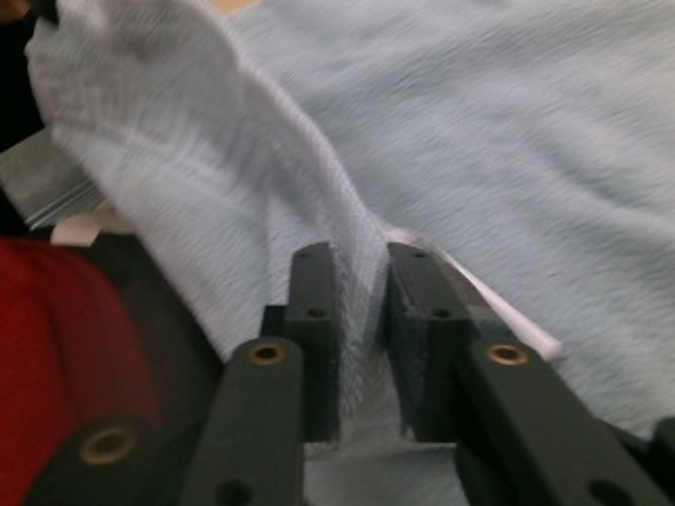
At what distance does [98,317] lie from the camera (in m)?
0.257

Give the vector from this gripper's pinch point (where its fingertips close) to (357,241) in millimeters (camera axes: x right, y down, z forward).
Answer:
(1, -9, 5)

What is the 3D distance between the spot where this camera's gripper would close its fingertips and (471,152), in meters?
0.122

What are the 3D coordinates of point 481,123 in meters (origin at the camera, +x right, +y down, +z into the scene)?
(0.067, -0.061, 0.217)

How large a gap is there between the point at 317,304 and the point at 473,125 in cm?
16.6

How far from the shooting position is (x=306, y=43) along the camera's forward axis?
26.7cm

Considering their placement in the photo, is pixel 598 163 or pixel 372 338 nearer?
pixel 372 338

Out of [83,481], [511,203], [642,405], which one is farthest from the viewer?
[511,203]

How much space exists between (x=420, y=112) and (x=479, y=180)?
5.1 cm

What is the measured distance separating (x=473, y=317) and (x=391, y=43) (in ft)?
0.694

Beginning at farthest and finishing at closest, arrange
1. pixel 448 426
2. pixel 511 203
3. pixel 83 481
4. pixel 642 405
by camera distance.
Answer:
pixel 511 203 → pixel 642 405 → pixel 448 426 → pixel 83 481

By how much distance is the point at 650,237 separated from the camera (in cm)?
17.0

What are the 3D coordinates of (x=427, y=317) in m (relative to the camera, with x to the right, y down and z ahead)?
(0.015, 0.011, 0.078)

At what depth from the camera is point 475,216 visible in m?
0.189

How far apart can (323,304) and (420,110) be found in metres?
0.171

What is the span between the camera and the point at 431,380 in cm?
7.8

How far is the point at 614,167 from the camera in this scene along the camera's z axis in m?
0.195

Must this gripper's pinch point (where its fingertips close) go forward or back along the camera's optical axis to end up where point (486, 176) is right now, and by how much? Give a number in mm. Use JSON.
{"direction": "forward", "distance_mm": 87}

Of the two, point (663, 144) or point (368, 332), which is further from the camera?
point (663, 144)

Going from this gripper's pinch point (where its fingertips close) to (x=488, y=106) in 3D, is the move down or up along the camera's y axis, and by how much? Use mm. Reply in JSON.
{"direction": "up", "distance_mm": 77}

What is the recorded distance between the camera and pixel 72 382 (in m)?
0.218

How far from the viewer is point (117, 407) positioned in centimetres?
21.9

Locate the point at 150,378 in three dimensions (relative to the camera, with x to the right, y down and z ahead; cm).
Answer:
(-9.9, 6.7, 23.9)

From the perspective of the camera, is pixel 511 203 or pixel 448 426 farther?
pixel 511 203

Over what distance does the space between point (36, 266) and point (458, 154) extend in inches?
10.14

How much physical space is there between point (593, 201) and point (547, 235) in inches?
0.97

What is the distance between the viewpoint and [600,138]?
0.672ft
